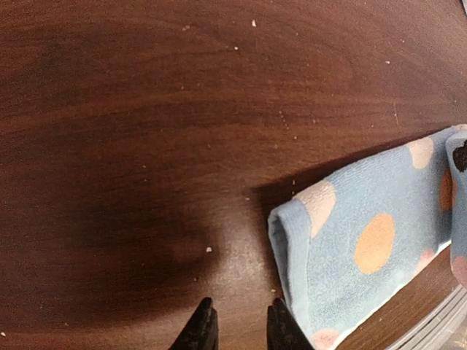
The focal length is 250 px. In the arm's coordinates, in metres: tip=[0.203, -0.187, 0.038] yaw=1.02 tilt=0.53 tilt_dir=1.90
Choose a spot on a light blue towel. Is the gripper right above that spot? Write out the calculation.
Light blue towel: pixel (352, 238)
Going straight down, the gripper lands at: (221, 280)
Offset right in the picture ~ 0.086 m
Offset up in the picture ~ 0.015 m
Picture right, in the arm's axes = (cos(yaw), sin(yaw)) = (cos(1.02), sin(1.02)) = (0.523, 0.852)
Picture up, in the arm's axes = (-sin(yaw), cos(yaw)) = (-0.852, 0.523)
Move = offset right * picture right + offset up * picture up = 0.086 * (0.523, 0.852) + 0.015 * (-0.852, 0.523) = (0.032, 0.081) m
Target = tip + move = (0.203, -0.187) + (0.032, 0.081) = (0.235, -0.106) m
Length of the move = sqrt(0.032**2 + 0.081**2) = 0.087 m
Lined up (within 0.02 m)? 0.087 >= 0.02, so no
